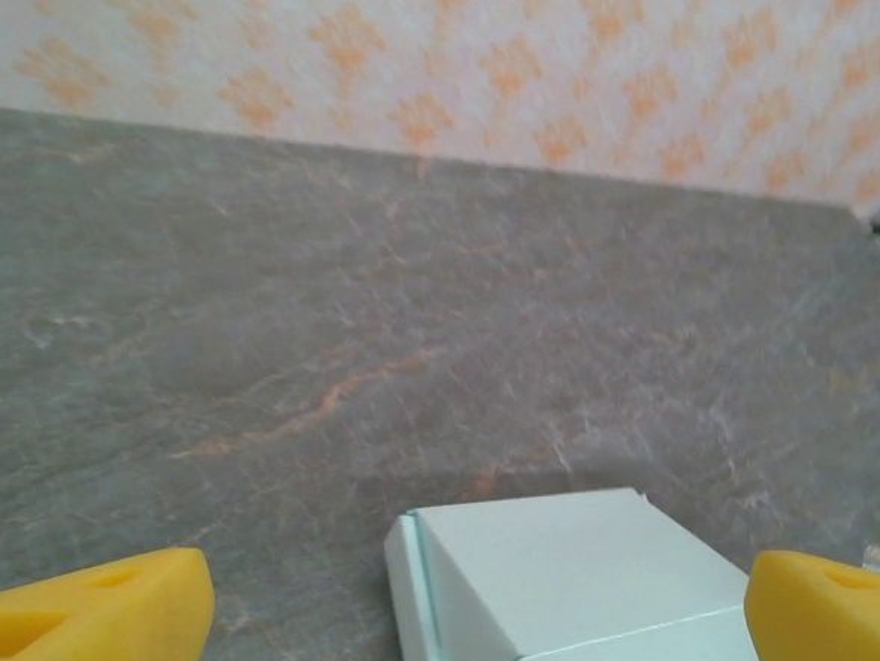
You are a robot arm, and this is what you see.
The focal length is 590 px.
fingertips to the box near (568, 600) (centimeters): 16.3
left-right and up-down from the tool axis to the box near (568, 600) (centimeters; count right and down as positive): [3.7, 12.0]
